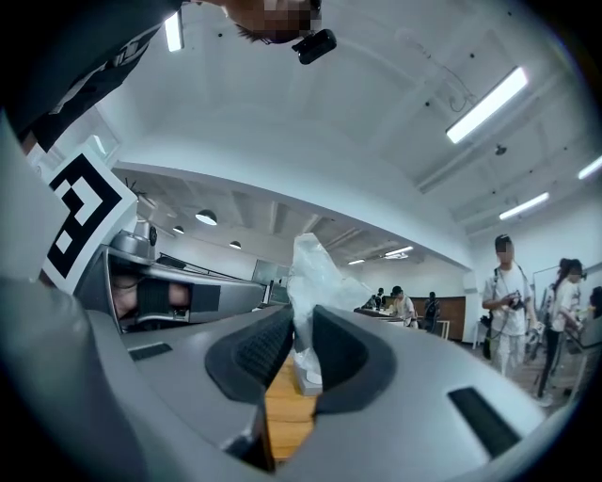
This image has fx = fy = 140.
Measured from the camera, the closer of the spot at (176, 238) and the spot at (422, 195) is the spot at (422, 195).
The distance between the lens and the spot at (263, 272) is 6.4 metres.
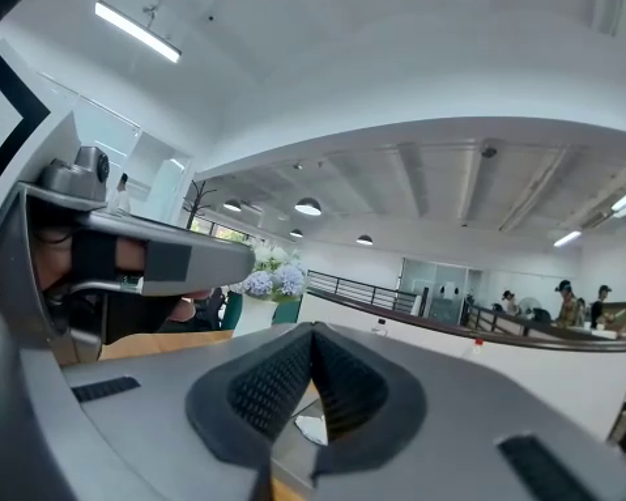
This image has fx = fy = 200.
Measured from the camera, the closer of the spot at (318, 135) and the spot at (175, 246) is the spot at (175, 246).
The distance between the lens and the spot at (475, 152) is 2.5 metres.
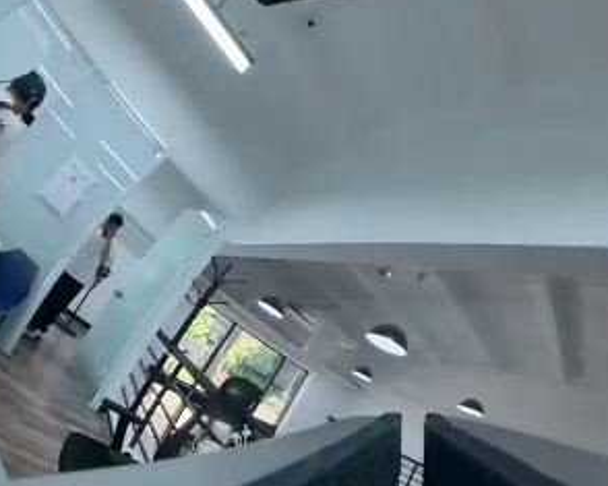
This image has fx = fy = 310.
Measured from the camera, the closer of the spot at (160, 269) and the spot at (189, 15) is the spot at (189, 15).
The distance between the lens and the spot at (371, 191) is 2.3 metres.
